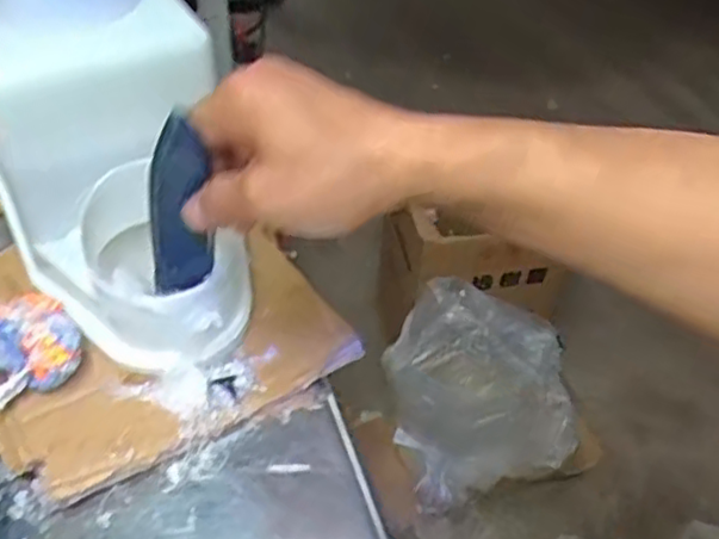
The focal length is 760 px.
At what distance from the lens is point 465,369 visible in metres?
1.01

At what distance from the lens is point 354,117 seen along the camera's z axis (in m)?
0.33

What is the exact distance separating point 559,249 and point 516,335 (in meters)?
0.73

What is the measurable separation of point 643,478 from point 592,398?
9.68 inches

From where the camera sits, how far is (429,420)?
1.03m

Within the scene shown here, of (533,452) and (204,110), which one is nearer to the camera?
(204,110)

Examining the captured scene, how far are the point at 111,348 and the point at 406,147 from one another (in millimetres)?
234

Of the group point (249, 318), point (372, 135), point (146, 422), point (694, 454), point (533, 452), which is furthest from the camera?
point (694, 454)

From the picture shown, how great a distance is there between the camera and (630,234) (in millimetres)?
312

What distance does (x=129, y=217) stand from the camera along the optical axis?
1.434 feet

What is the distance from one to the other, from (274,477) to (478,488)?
76.3cm

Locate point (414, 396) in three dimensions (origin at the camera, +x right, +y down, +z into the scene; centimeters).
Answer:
(7.5, 17.3, 102.8)

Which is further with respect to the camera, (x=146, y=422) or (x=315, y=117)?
(x=146, y=422)

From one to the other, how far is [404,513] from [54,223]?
0.99m

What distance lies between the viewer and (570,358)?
1411 millimetres

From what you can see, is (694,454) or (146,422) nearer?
(146,422)

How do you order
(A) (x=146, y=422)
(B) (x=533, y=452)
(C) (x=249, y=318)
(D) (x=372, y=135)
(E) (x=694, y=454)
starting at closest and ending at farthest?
(D) (x=372, y=135)
(A) (x=146, y=422)
(C) (x=249, y=318)
(B) (x=533, y=452)
(E) (x=694, y=454)

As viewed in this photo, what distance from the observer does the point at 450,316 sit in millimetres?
1008

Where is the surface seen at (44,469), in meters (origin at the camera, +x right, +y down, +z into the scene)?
(-0.166, 0.105, 0.399)

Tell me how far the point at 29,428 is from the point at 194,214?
15.8cm

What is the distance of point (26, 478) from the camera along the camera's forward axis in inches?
16.02

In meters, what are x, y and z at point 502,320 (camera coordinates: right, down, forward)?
(0.199, 0.070, 1.048)

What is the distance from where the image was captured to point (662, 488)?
123.0 centimetres
